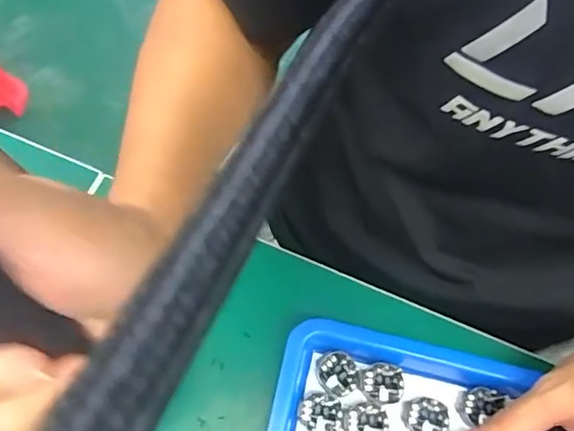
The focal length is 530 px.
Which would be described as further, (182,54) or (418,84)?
(182,54)

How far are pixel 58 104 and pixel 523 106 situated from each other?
51.94 inches

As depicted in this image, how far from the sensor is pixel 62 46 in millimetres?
1402

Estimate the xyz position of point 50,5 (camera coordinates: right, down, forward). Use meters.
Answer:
(-0.641, -0.568, 1.426)

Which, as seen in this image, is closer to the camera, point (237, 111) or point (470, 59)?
point (470, 59)

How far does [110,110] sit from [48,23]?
296 millimetres

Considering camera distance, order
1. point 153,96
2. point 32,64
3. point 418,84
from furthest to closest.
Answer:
point 32,64
point 153,96
point 418,84

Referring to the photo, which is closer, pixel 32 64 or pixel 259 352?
pixel 259 352

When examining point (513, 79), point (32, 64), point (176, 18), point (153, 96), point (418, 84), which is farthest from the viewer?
point (32, 64)

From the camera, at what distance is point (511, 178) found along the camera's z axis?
25.1 centimetres

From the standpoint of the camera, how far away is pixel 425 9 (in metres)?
0.20

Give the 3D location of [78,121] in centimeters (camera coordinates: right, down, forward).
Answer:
(-52.6, -23.7, 133.0)

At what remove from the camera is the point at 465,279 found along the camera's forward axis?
32.8 centimetres

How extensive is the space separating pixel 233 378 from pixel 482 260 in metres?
0.17

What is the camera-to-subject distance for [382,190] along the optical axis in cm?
33.0

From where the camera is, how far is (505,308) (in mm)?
328

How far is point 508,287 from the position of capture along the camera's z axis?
0.32 meters

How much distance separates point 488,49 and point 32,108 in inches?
51.45

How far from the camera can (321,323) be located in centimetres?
33.5

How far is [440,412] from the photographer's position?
33.0 cm

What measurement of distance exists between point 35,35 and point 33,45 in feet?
0.11

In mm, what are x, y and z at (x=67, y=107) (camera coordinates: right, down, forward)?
(-554, -273, 1331)

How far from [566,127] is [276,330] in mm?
224
